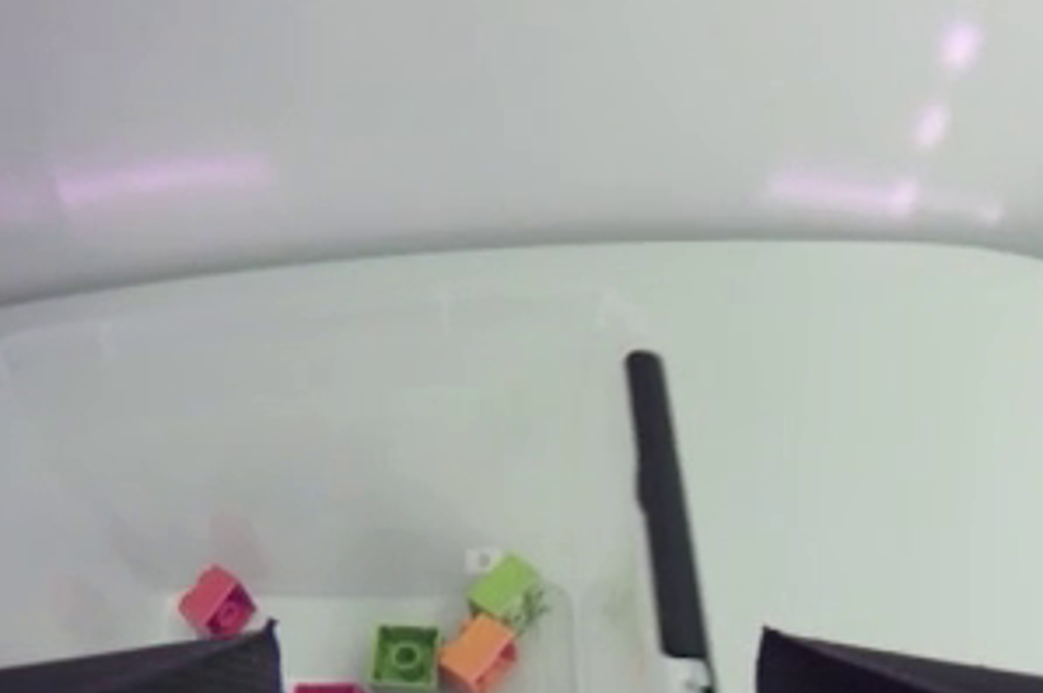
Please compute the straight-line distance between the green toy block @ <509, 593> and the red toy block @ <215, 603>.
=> 14.8 centimeters
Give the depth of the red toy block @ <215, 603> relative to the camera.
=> 37.1 centimeters
